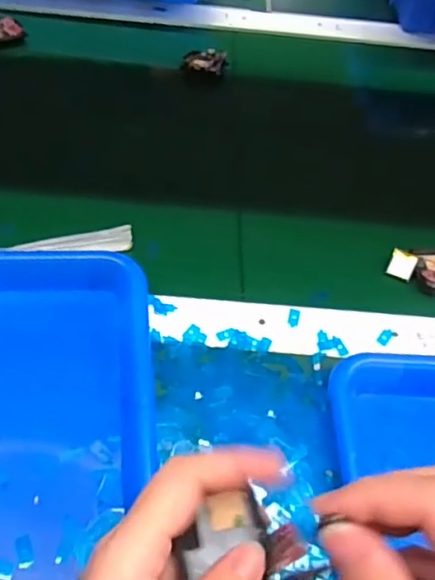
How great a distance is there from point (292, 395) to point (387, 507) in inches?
7.25

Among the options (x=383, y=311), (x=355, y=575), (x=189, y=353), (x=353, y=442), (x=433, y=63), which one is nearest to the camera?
(x=355, y=575)

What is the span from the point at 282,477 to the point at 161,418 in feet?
0.469

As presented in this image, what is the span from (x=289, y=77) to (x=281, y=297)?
1.321 feet

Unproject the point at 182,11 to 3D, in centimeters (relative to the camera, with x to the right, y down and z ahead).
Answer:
(-4.1, -32.2, 67.2)

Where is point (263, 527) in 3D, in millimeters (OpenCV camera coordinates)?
(19, 101, 247)

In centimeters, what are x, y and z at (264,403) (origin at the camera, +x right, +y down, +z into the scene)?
(3.0, 7.5, 38.7)

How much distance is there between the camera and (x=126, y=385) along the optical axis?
0.364m

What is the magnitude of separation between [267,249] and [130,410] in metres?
0.186

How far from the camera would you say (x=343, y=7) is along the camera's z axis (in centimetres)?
107.5

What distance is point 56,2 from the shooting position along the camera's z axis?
0.642m

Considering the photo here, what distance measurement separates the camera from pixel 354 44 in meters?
0.717

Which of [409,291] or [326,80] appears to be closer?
[409,291]

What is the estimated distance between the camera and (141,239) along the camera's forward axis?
46.0 centimetres

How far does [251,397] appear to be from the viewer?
38.9 centimetres

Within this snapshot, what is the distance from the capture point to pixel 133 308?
0.384 metres

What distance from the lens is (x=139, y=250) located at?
452 millimetres

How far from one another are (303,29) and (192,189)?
23.1 cm

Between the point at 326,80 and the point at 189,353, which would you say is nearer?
the point at 189,353

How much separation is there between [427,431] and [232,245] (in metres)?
0.196

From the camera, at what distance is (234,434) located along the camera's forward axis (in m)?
0.372

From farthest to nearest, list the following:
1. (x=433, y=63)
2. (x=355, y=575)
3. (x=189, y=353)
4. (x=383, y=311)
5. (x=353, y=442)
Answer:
(x=433, y=63) → (x=383, y=311) → (x=189, y=353) → (x=353, y=442) → (x=355, y=575)

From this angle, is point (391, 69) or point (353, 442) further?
point (391, 69)
